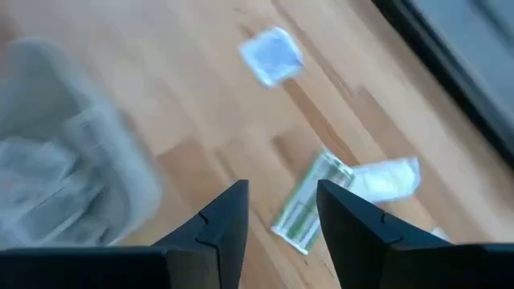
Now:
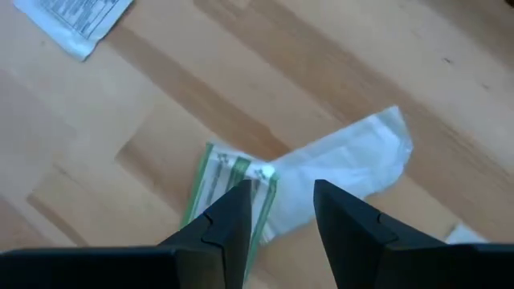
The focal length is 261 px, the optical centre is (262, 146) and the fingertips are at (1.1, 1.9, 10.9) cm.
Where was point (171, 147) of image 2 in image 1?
[300, 145]
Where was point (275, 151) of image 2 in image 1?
[353, 163]
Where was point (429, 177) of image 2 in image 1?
[424, 197]
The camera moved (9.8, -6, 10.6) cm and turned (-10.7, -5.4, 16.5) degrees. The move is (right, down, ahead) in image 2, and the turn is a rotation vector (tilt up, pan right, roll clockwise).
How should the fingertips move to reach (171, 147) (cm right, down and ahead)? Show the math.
Match in image 1: (300, 145)
Lens distortion: small
With the camera's turn undone = (300, 145) rotated by (10.7, 5.4, -16.5) degrees = (317, 81)
Shift in x = 317 - 171 = 146 px
Pixels from centre = 317 - 262 = 55 px
Depth = (focal length * move right - pixels from centre * move ahead) / shift = (261 * 9.8 - 55 * 10.6) / 146 = (2557.8 - 583) / 146 = 1974.8 / 146 = 13.5 cm
Right of the camera = (x - centre x) * depth / focal length = (171 - 262) * 13.5 / 261 = -4.7 cm
Down from the camera = (y - centre y) * depth / focal length = (147 - 146) * 13.5 / 261 = 0.1 cm
Offset = (right, down, depth) - fingertips = (-4.7, 0.1, 13.5) - (1.1, 1.9, 10.9) = (-5.8, -1.8, 2.6) cm
Between the fingers? no
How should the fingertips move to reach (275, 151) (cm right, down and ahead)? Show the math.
Match in image 1: (353, 163)
Lens distortion: small
With the camera's turn undone = (353, 163) rotated by (10.7, 5.4, -16.5) degrees = (377, 83)
Shift in x = 377 - 275 = 102 px
Pixels from centre = 377 - 262 = 115 px
Depth = (focal length * move right - pixels from centre * move ahead) / shift = (261 * 9.8 - 115 * 10.6) / 102 = (2557.8 - 1219) / 102 = 1338.8 / 102 = 13.1 cm
Right of the camera = (x - centre x) * depth / focal length = (275 - 262) * 13.1 / 261 = 0.7 cm
Down from the camera = (y - centre y) * depth / focal length = (151 - 146) * 13.1 / 261 = 0.3 cm
Offset = (right, down, depth) - fingertips = (0.7, 0.3, 13.1) - (1.1, 1.9, 10.9) = (-0.4, -1.6, 2.2) cm
Between the fingers? no
